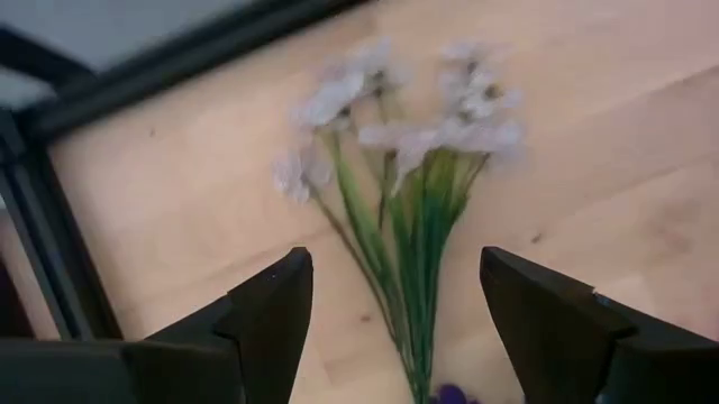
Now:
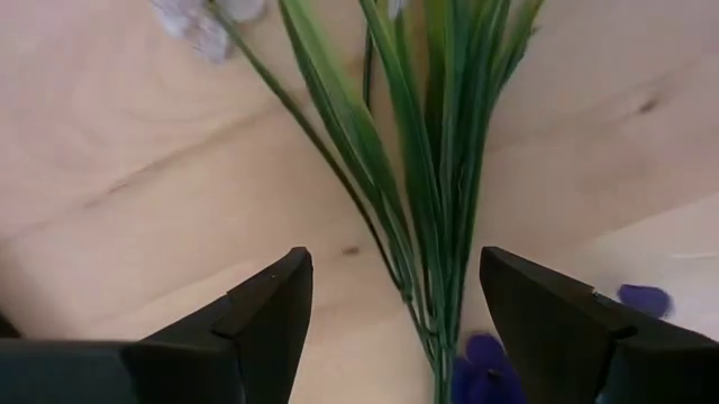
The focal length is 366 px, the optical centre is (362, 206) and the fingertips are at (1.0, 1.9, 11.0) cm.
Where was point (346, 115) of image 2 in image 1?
[368, 234]
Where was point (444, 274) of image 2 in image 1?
[421, 328]
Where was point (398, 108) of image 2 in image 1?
[396, 233]
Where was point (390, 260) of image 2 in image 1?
[389, 323]
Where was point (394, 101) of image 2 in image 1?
[394, 230]
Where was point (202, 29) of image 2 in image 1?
[297, 187]
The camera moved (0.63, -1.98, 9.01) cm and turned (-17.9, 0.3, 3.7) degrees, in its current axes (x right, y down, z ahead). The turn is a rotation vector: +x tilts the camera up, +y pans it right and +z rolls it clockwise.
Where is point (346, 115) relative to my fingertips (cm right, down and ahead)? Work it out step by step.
Match in image 1: (368, 234)
Lens distortion: small
With the camera's turn undone = (368, 234) rotated by (17.9, -0.3, -3.7) degrees = (364, 118)
Parallax in x = 364 − 346 = 18 px
Pixels from centre = 364 − 362 = 2 px
Depth = (focal length × move right − pixels from centre × move ahead) / parallax = (366 × 0.63 − 2 × 9.01) / 18 = (230.58 − 18.02) / 18 = 212.56 / 18 = 11.8 cm
Right of the camera = (x − centre x) × depth / focal length = (346 − 362) × 11.8 / 366 = -0.5 cm
Down from the camera = (y − centre y) × depth / focal length = (115 − 206) × 11.8 / 366 = -2.9 cm
From the fingertips = (right, down, depth) − fingertips = (-0.5, -2.9, 11.8) − (1.0, 1.9, 11.0) = (-1.5, -4.8, 0.8) cm
Between the fingers? no
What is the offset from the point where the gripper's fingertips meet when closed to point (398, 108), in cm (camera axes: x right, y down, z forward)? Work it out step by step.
Match in image 1: (396, 233)
Lens distortion: small
With the camera's turn undone = (396, 233) rotated by (17.9, -0.3, -3.7) degrees = (393, 115)
Parallax in y = 115 − 108 = 7 px, too small to triangulate
Depth by eye ≈ 11.4 cm
Right of the camera = (x − centre x) × depth / focal length = (398 − 362) × 11.4 / 366 = 1.1 cm
Down from the camera = (y − centre y) × depth / focal length = (108 − 206) × 11.4 / 366 = -3.1 cm
From the fingertips = (right, down, depth) − fingertips = (1.1, -3.1, 11.4) − (1.0, 1.9, 11.0) = (0.1, -5.0, 0.4) cm
Between the fingers? no
